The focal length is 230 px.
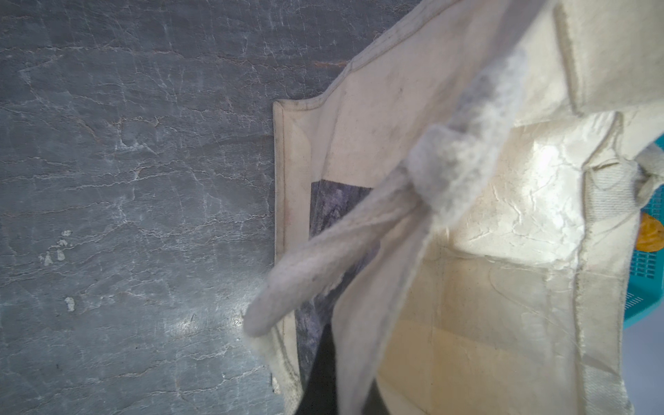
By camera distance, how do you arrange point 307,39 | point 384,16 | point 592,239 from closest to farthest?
point 592,239, point 307,39, point 384,16

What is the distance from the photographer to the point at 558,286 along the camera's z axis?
23.2cm

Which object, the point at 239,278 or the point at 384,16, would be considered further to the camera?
the point at 384,16

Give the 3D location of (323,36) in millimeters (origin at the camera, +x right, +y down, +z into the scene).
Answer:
(-16, -205, 303)

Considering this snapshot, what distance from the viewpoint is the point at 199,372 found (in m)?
0.286

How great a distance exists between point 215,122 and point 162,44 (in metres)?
0.086

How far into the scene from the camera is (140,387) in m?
0.266

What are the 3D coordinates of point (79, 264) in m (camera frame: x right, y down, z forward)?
(-0.262, 0.057, 0.238)

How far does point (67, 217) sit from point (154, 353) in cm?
16.4

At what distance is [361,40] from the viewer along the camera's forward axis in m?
0.322

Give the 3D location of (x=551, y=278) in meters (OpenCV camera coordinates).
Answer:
(0.217, 0.069, 0.234)

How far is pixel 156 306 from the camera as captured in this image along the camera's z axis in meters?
0.265

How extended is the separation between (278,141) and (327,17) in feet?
0.542

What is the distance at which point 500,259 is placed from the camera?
25.5cm

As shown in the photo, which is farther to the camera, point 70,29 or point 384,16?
point 384,16

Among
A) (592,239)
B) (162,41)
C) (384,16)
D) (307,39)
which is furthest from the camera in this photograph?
(384,16)

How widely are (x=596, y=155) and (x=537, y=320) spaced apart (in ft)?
0.504

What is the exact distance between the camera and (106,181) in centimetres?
24.0

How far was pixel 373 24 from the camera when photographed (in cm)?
32.6

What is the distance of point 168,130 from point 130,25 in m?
0.099

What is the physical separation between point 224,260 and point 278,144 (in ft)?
0.490

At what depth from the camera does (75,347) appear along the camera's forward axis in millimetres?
243
